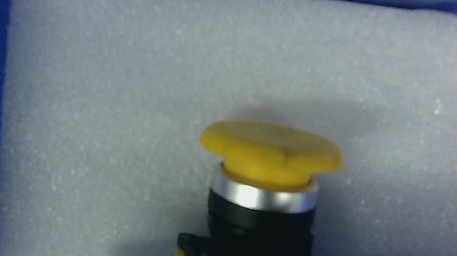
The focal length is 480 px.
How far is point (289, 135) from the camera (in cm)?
13.5
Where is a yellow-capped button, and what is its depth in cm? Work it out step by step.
Pixel: (273, 157)
Opposite edges: (201, 141), (333, 171)
Size in pixels = √((333 - 201)² + (171 - 141)²) = 135 px
True size ≈ 3.7 cm
Distance from the camera = focal length × true size / size in pixels = 480 × 3.7 / 135 = 13.2 cm
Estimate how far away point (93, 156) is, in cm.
15.3
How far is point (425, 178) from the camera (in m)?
0.147
